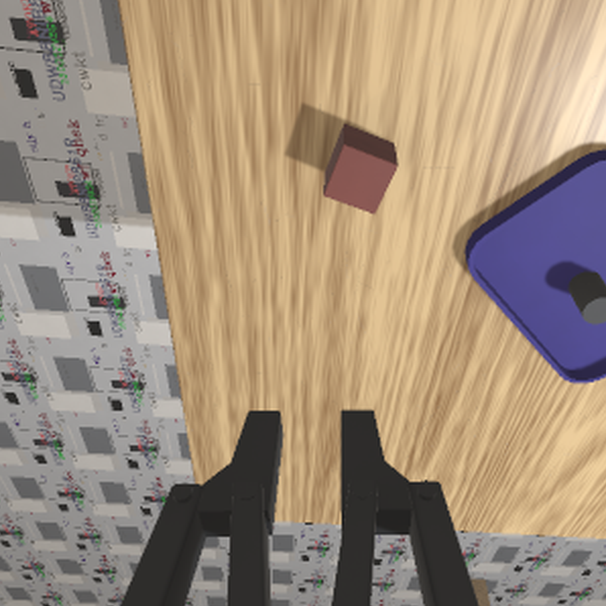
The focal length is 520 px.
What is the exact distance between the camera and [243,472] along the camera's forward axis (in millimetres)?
130

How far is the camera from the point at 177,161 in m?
0.41

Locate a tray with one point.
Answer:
(604, 240)

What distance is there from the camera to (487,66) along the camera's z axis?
1.141ft

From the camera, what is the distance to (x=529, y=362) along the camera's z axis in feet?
1.67

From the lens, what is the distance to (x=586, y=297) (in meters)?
0.41

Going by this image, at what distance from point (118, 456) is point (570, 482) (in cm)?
195.2

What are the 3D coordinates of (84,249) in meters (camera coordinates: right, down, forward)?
(-0.620, -0.147, 1.574)

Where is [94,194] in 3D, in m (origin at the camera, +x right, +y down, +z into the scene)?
(-0.547, -0.282, 1.462)

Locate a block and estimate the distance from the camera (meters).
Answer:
[360,169], 0.357 meters

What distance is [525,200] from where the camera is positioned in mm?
395

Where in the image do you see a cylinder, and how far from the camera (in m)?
[592,297], 0.410 m

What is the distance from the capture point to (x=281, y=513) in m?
0.71

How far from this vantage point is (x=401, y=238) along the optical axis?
43.3 cm
